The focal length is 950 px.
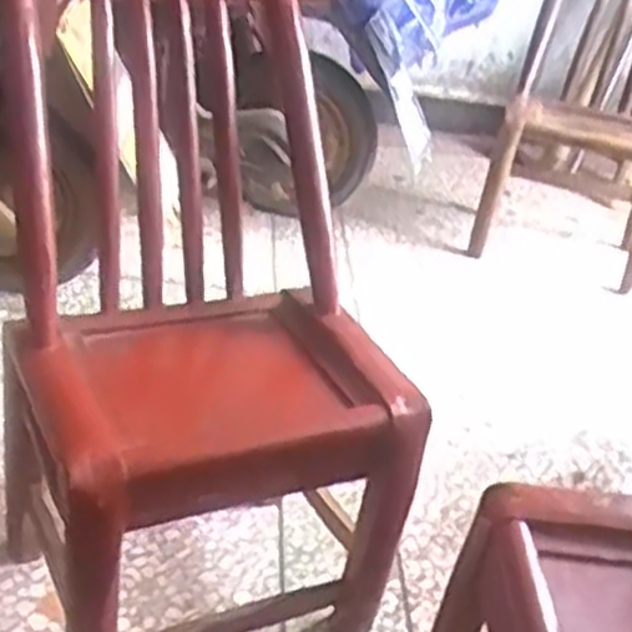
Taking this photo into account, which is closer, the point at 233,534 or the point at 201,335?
the point at 201,335

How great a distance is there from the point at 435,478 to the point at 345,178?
800 millimetres

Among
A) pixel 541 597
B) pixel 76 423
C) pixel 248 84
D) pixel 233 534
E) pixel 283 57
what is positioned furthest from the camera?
pixel 248 84

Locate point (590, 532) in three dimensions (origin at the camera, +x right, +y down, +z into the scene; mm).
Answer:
(248, 196, 869)

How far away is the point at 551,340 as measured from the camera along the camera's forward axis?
5.910ft

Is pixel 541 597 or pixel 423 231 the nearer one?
pixel 541 597

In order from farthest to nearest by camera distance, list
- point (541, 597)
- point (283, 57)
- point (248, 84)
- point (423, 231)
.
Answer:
point (423, 231) > point (248, 84) > point (283, 57) > point (541, 597)

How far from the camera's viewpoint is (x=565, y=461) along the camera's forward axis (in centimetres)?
148.6

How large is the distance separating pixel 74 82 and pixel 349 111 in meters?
0.73

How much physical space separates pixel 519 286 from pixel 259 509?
937 mm

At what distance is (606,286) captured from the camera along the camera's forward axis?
2.00m

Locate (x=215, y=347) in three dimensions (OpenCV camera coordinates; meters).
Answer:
(-0.117, 0.036, 1.102)

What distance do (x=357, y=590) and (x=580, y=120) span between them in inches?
51.11

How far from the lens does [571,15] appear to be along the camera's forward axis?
225.0cm

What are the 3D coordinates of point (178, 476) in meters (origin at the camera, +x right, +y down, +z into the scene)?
(-0.121, 0.142, 0.839)

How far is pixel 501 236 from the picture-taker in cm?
218.1

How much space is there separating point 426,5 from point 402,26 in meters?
0.18

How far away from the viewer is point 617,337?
6.004 ft

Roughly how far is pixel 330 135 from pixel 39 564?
1045 mm

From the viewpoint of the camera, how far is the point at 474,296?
6.421ft

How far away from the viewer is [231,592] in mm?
1138

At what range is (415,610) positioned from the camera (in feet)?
3.82

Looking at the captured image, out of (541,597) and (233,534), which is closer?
(541,597)
